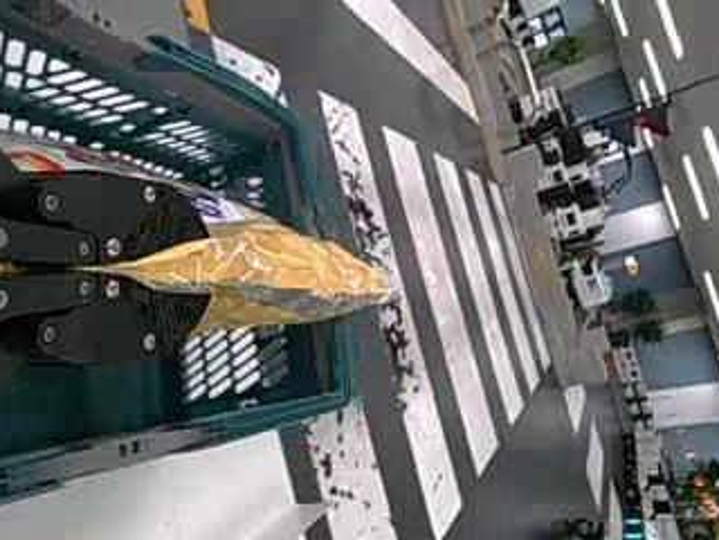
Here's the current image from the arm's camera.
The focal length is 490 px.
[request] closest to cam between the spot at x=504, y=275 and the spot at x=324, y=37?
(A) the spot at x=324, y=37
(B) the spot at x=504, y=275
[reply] A
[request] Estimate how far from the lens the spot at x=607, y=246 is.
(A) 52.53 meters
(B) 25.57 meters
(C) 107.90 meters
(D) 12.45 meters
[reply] D
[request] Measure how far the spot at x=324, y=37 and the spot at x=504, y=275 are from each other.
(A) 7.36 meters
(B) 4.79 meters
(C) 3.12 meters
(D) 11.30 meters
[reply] C
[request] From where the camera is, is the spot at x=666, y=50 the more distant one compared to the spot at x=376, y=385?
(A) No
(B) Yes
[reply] B
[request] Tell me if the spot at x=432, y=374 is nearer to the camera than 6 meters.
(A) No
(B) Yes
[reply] B
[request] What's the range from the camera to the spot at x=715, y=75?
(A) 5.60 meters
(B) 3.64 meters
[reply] A
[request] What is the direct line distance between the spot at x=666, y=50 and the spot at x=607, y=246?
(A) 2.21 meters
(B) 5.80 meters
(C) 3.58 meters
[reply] B
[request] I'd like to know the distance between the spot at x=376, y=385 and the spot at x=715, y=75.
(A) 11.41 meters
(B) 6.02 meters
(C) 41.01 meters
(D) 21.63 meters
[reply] B
